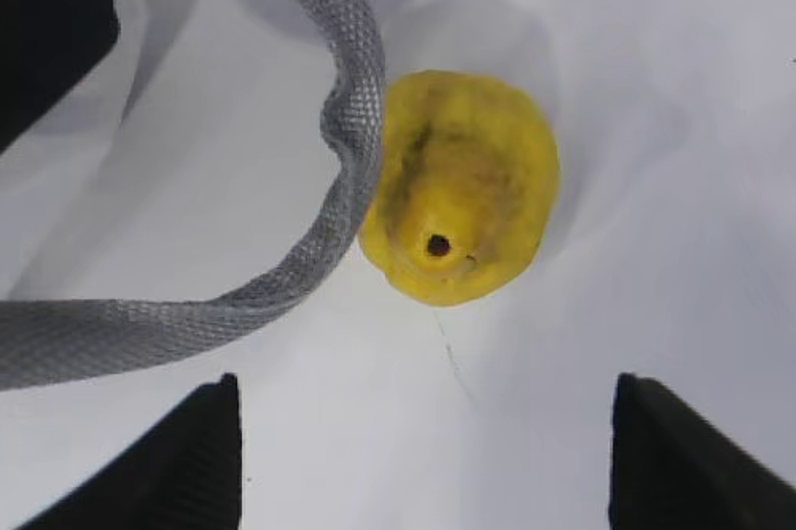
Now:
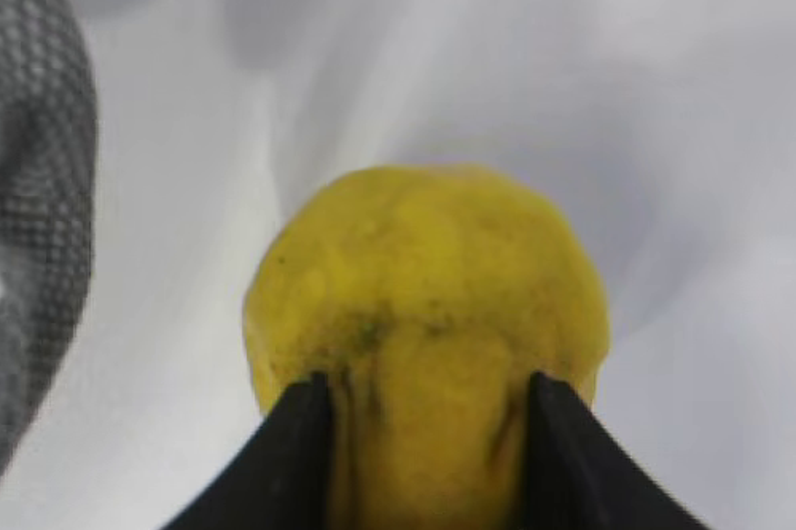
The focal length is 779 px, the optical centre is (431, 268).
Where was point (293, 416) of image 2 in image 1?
on the gripper
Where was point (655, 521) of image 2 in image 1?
on the gripper
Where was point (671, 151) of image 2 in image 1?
[682, 145]
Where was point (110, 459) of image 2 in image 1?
[301, 325]
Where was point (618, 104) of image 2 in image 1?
[643, 111]
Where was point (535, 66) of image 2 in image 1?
[585, 85]
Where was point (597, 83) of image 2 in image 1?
[628, 97]
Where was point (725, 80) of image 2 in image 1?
[722, 97]
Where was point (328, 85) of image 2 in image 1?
hidden
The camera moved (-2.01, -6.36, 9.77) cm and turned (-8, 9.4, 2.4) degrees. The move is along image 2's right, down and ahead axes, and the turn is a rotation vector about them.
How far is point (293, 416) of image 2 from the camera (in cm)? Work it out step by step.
Match in image 1: it moves with the camera, so can't triangulate
Estimated depth: about 10.3 cm
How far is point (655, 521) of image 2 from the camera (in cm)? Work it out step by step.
Match in image 1: it moves with the camera, so can't triangulate
Estimated depth: about 8.0 cm
